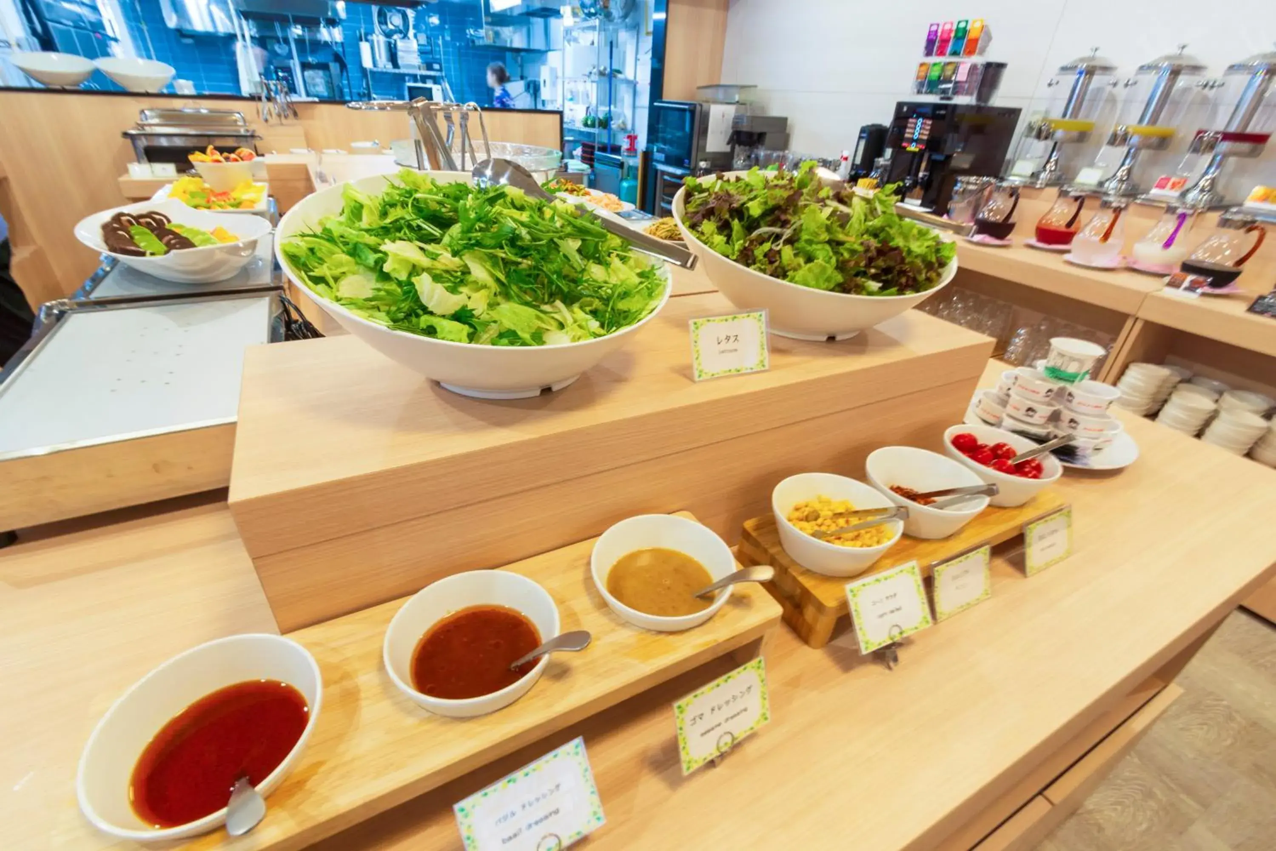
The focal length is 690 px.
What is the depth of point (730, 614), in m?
0.613
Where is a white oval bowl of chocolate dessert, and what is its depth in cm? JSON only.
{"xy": [175, 240], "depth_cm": 103.0}
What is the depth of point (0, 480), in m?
0.648
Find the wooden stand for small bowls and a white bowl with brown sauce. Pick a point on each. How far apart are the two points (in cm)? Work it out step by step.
Wooden stand for small bowls: pixel (828, 592), depth ≈ 69.4 cm
White bowl with brown sauce: pixel (660, 570), depth ≈ 65.2 cm
Difference across the image ≈ 17.4 cm
Depth difference = 69.4 - 65.2 = 4.2 cm
Straight-line distance = √(difference across the image² + depth difference²) = √(17.4² + 4.2²) = 17.9 cm
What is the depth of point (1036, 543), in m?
0.815
